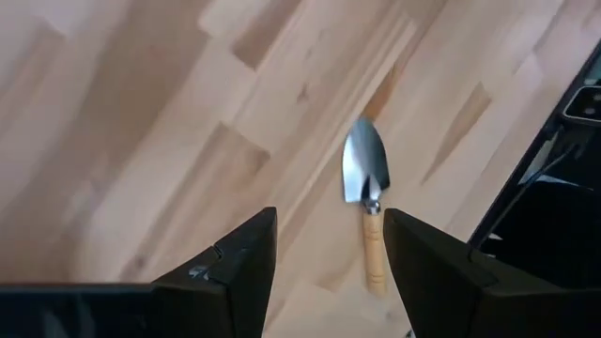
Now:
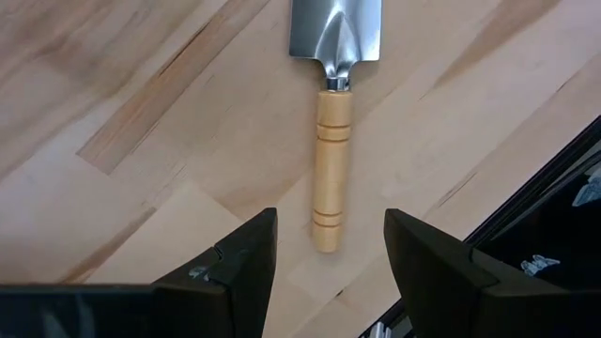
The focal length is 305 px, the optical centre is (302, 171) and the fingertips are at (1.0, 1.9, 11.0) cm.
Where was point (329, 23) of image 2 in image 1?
[363, 182]
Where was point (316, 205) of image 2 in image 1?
[369, 271]
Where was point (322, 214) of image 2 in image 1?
[374, 276]
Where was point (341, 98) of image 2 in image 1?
[376, 217]
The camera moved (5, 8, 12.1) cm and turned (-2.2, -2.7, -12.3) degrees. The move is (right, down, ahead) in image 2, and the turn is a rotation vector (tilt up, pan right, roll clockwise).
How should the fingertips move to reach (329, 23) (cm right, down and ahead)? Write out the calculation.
In image 1: (363, 182)
Lens distortion: small
With the camera's turn undone = (363, 182) rotated by (2.2, 2.7, 12.3) degrees = (375, 185)
Shift in y = 185 - 23 = 162 px
Pixels from centre = 185 - 171 = 14 px
Depth = (focal length * move down - pixels from centre * move ahead) / shift = (305 * 8 - 14 * 12.1) / 162 = (2440 - 169.4) / 162 = 2270.6 / 162 = 14.0 cm
Right of the camera = (x - centre x) * depth / focal length = (329 - 302) * 14.0 / 305 = 1.2 cm
Down from the camera = (y - centre y) * depth / focal length = (23 - 171) * 14.0 / 305 = -6.8 cm
Offset = (right, down, depth) - fingertips = (1.2, -6.8, 14.0) - (1.0, 1.9, 11.0) = (0.2, -8.7, 3.0) cm
Between the fingers? no
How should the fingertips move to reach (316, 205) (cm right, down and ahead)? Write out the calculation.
In image 1: (369, 271)
Lens distortion: small
With the camera's turn undone = (369, 271) rotated by (2.2, 2.7, 12.3) degrees = (362, 273)
Shift in y = 273 - 205 = 68 px
Pixels from centre = 273 - 171 = 102 px
Depth = (focal length * move down - pixels from centre * move ahead) / shift = (305 * 8 - 102 * 12.1) / 68 = (2440 - 1234.2) / 68 = 1205.8 / 68 = 17.7 cm
Right of the camera = (x - centre x) * depth / focal length = (316 - 302) * 17.7 / 305 = 0.8 cm
Down from the camera = (y - centre y) * depth / focal length = (205 - 171) * 17.7 / 305 = 2.0 cm
Offset = (right, down, depth) - fingertips = (0.8, 2.0, 17.7) - (1.0, 1.9, 11.0) = (-0.2, 0.1, 6.7) cm
Between the fingers? no
